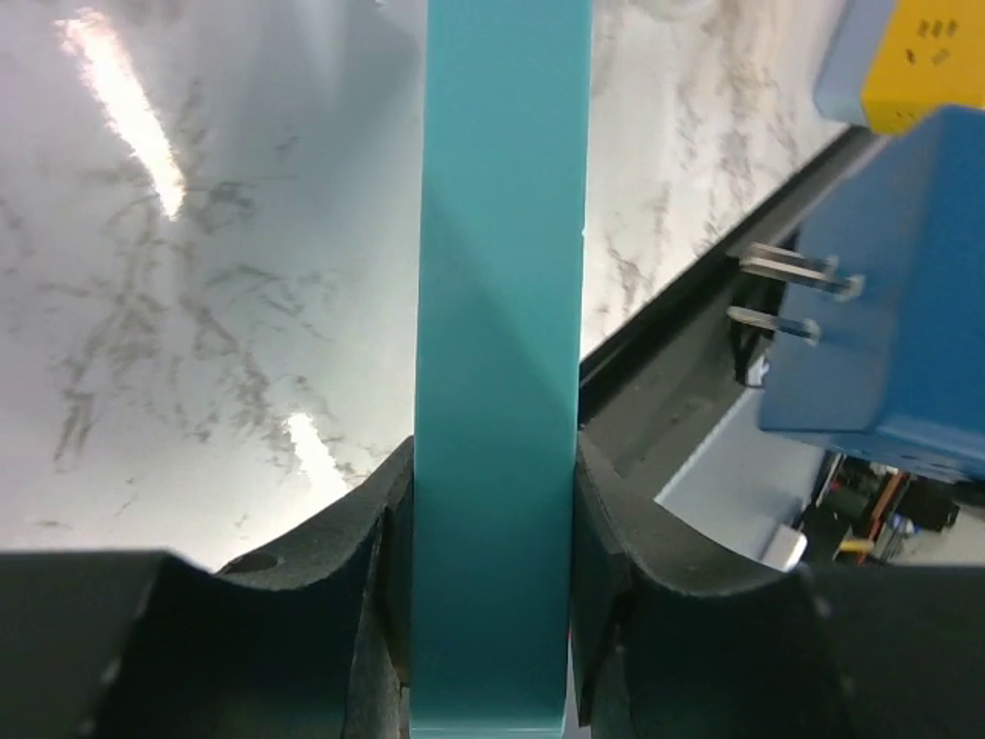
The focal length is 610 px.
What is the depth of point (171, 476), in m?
0.15
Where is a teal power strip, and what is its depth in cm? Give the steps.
Location: (508, 60)
Edges: (418, 365), (576, 371)
Size in pixels = sqrt((576 - 418)^2 + (371 - 365)^2) = 158 px
Actual size: about 2.9 cm
Depth = focal length * actual size / size in pixels = 610 * 2.9 / 158 = 11.2 cm
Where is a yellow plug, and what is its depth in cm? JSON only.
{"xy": [928, 65], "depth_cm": 31.2}
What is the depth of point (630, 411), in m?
0.32
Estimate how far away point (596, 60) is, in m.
0.21
